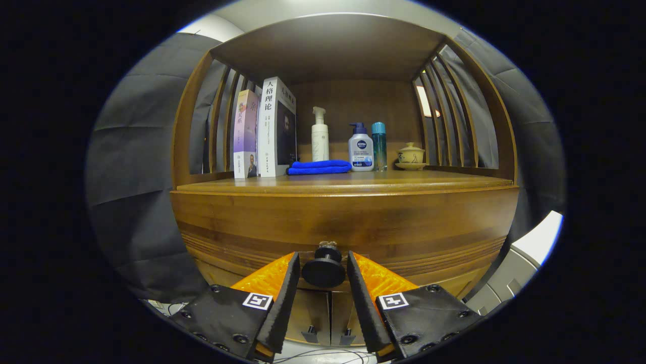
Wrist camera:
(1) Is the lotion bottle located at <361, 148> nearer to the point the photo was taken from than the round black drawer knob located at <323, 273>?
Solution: No.
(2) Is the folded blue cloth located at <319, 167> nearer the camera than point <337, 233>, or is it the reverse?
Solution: For the folded blue cloth located at <319, 167> versus point <337, 233>, closer to the camera is point <337, 233>.
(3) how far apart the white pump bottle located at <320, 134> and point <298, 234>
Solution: Straight-line distance, the white pump bottle located at <320, 134> to point <298, 234>: 31.0 cm.
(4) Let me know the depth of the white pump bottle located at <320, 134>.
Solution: As far as I can tell, the white pump bottle located at <320, 134> is 39.3 cm from the camera.
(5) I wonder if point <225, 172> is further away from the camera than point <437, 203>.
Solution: Yes.
